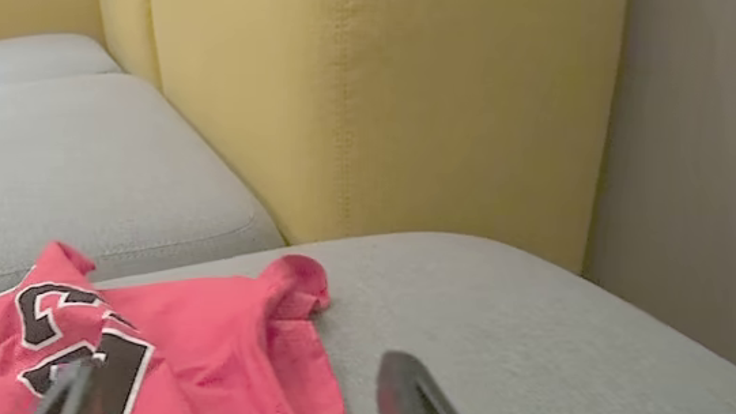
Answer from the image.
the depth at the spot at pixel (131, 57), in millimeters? 1829 millimeters.
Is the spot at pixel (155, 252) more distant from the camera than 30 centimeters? Yes.
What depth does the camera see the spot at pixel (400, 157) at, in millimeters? 647 millimeters.
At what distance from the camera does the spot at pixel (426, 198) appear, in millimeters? 668 millimeters.
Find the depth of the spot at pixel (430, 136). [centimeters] 65.0 centimeters.
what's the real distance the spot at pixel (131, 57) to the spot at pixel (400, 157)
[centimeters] 140.6 centimeters.
